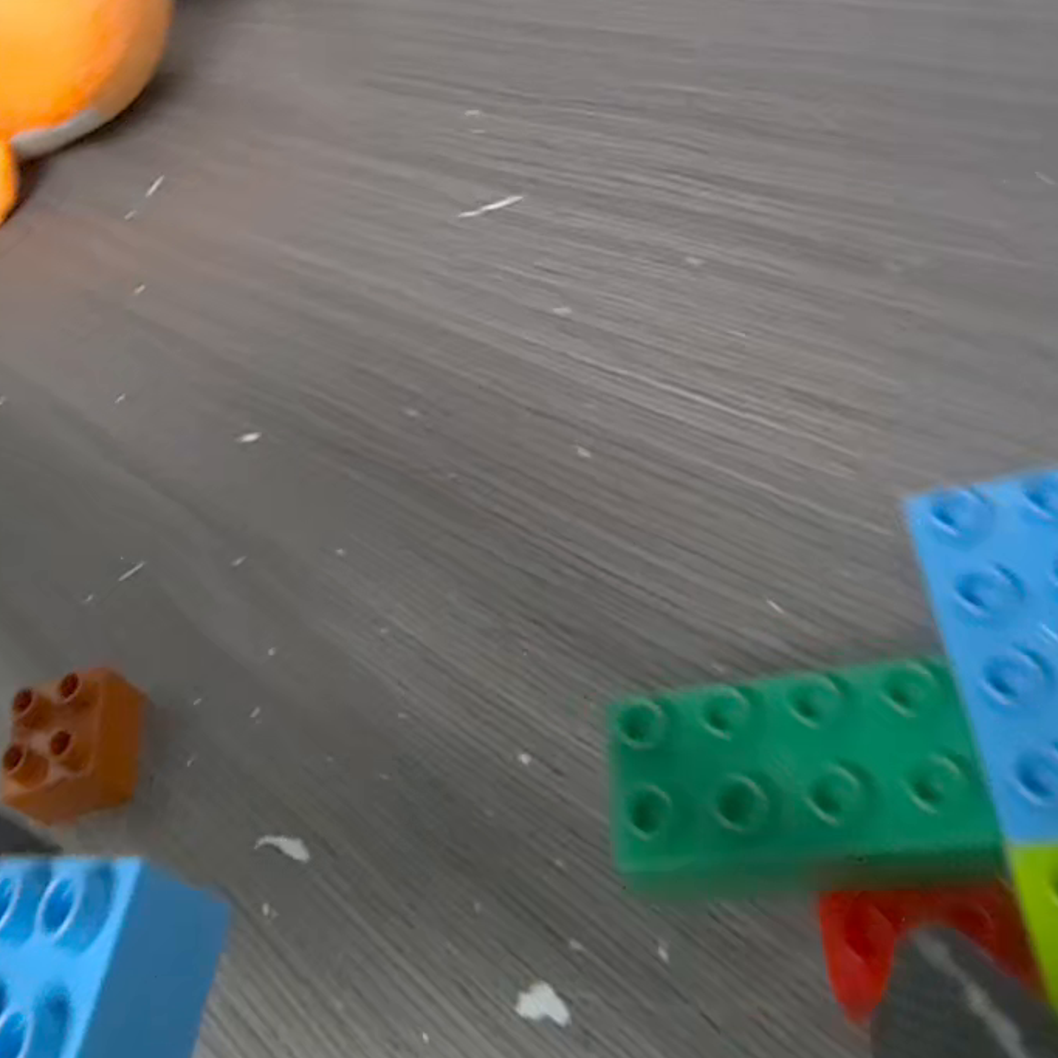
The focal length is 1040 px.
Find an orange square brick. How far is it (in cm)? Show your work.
Pixel: (70, 761)
Edges: (9, 741), (139, 750)
Span in the image = √((139 - 9)² + (750 - 741)²) = 130 px
True span ≈ 3.8 cm
Depth = focal length × true span / span in the image = 1040 × 3.8 / 130 = 30.4 cm
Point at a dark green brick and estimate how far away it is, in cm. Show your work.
Pixel: (793, 779)
Edges: (613, 804), (978, 764)
Span in the image = √((978 - 613)² + (804 - 764)²) = 367 px
True span ≈ 6.2 cm
Depth = focal length × true span / span in the image = 1040 × 6.2 / 367 = 17.6 cm
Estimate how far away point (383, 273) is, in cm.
38.5
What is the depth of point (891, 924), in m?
0.180
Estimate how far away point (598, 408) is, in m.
0.305
